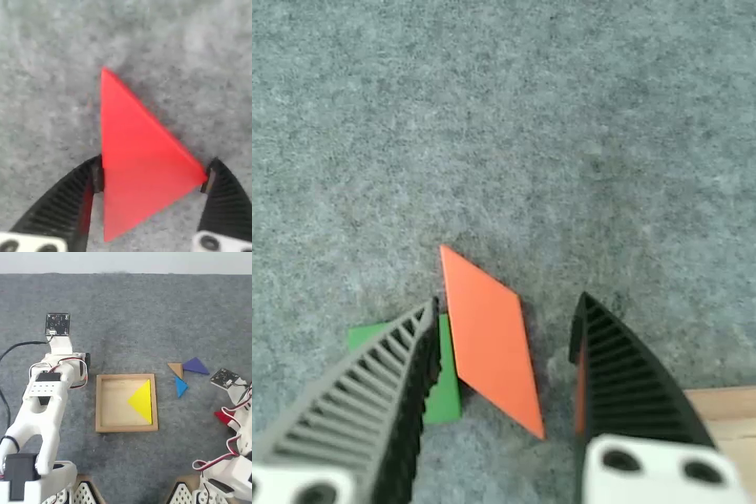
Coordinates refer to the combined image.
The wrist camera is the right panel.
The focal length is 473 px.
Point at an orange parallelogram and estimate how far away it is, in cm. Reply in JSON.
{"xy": [488, 338], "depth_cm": 16.2}
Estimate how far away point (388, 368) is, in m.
0.10
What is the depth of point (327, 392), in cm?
9.2
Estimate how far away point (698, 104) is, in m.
0.20
